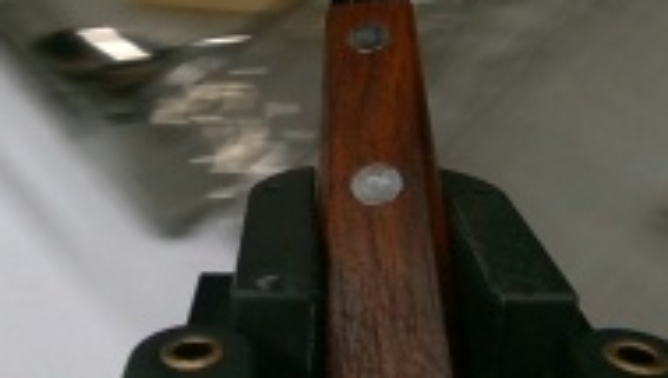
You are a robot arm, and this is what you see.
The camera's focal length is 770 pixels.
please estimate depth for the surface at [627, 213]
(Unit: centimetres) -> About 27.9 cm
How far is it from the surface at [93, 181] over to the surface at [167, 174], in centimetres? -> About 3.1 cm
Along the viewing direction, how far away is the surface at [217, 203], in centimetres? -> About 27.7 cm
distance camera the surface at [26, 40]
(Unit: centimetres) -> About 32.2 cm
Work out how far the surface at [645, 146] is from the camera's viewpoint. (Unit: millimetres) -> About 293 mm
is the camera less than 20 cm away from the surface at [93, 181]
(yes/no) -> No
